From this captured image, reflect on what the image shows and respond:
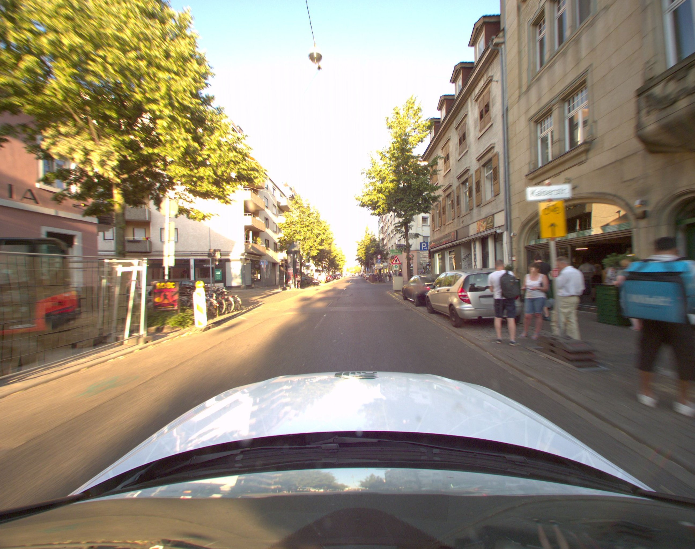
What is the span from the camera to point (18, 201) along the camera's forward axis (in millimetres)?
9521

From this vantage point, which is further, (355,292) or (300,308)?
(355,292)

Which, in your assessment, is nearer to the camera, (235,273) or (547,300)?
(547,300)

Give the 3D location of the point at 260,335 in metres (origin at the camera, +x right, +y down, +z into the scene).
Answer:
(-2.38, 1.61, 6.74)

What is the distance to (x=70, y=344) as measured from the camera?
6.07 metres

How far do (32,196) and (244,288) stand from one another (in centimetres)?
1921

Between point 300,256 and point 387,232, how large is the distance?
2696 centimetres

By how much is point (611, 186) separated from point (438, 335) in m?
6.50

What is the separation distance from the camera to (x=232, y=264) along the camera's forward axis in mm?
28055

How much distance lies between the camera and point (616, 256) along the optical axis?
649cm

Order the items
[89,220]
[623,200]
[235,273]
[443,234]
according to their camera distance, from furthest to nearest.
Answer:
[235,273], [443,234], [89,220], [623,200]

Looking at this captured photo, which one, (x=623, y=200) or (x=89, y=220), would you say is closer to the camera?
(x=623, y=200)

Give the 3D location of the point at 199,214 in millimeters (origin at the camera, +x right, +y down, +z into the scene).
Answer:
(-6080, -2315, 10353)

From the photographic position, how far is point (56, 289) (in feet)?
18.0

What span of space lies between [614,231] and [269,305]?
13.8 meters

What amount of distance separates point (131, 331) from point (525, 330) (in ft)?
33.3

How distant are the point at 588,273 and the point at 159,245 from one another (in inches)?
1271

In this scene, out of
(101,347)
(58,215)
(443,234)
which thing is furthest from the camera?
(443,234)

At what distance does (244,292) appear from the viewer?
2615 centimetres

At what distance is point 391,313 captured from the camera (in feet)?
33.6

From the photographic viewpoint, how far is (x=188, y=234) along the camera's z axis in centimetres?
2666

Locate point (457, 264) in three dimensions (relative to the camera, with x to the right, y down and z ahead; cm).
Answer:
(732, -57, 1814)

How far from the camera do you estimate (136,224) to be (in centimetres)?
2543
